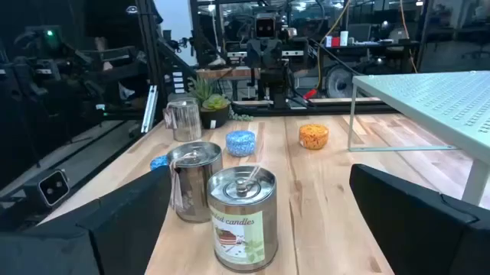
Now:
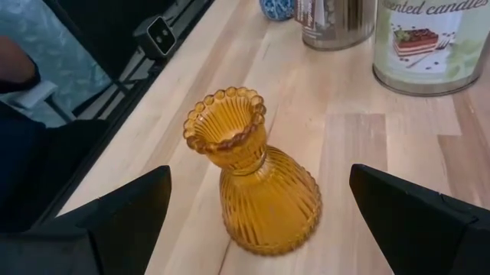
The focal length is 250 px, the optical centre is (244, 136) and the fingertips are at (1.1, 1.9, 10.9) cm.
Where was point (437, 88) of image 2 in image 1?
[245, 268]
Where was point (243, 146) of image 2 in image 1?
out of view
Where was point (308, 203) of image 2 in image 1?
out of view
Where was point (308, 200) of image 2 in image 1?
out of view
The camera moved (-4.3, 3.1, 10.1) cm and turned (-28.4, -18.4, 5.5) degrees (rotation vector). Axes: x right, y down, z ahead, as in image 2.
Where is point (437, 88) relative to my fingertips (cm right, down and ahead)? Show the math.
Match in image 1: (245, 268)
Lens distortion: small
Without the rotation = (245, 268) rotated by (28.4, 18.4, -5.5) degrees = (331, 132)
Disparity in x = 331 − 437 = -106 px
Pixels from centre = 331 − 244 = 87 px
Depth = (focal length × move right − pixels from centre × move ahead) / disparity = (250 × (-4.3) − 87 × 10.1) / (-106) = (-1075 − 878.7) / (-106) = -1953.7 / (-106) = 18.4 cm
Right of the camera ≈ 14.5 cm
Down from the camera ≈ -3.6 cm
Offset = (right, down, depth) − fingertips = (14.5, -3.6, 18.4) − (1.1, 1.9, 10.9) = (13.4, -5.5, 7.5) cm
Between the fingers? no
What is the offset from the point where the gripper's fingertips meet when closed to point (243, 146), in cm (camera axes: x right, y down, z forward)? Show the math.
Match in image 1: out of view, so can't triangulate
Depth ≈ 10.2 cm
Right of the camera = (x − centre x) × depth / focal length = (243 − 244) × 10.2 / 250 = 0.0 cm
Down from the camera = (y − centre y) × depth / focal length = (146 − 136) × 10.2 / 250 = 0.4 cm
Offset = (right, down, depth) − fingertips = (0.0, 0.4, 10.2) − (1.1, 1.9, 10.9) = (-1.1, -1.5, -0.7) cm
Between the fingers? maybe
